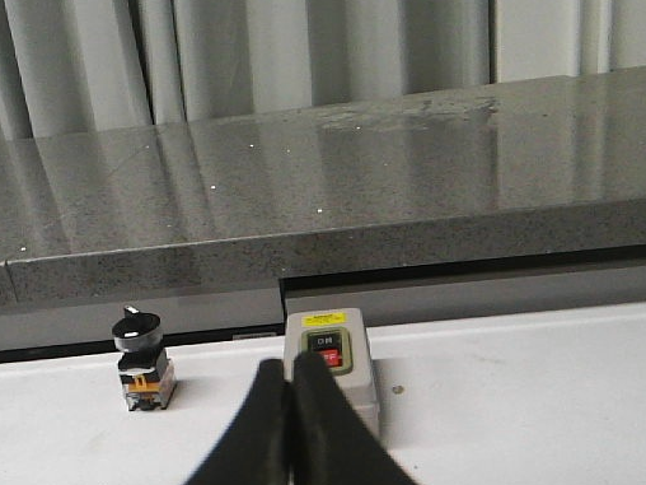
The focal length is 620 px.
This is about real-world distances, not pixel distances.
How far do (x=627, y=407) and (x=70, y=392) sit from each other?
0.406m

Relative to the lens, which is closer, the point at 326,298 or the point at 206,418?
the point at 206,418

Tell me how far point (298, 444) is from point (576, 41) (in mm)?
1098

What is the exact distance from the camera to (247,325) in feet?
1.808

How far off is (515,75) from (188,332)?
798mm

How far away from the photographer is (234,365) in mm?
512

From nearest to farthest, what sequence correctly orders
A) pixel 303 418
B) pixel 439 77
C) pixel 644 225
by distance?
pixel 303 418, pixel 644 225, pixel 439 77

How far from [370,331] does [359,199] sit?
121 mm

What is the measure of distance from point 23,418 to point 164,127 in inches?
26.79

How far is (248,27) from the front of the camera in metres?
1.094

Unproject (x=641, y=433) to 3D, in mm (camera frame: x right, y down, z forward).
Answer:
(193, 116, 398)

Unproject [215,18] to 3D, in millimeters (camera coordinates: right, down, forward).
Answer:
(-185, -386, 1069)

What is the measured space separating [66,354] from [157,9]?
27.08 inches

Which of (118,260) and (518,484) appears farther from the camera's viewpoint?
(118,260)

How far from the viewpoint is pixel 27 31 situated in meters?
1.046

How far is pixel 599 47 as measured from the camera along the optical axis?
104.8cm

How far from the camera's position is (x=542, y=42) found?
107.1 centimetres

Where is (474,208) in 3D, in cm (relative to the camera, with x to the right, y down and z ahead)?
(12.3, -2.8, 51.7)

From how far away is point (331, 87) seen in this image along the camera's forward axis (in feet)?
3.721

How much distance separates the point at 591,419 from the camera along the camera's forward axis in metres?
0.414

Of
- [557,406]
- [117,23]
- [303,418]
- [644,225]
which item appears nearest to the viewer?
[303,418]

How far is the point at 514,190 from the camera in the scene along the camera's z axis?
54.8 cm

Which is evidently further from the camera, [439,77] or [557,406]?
[439,77]
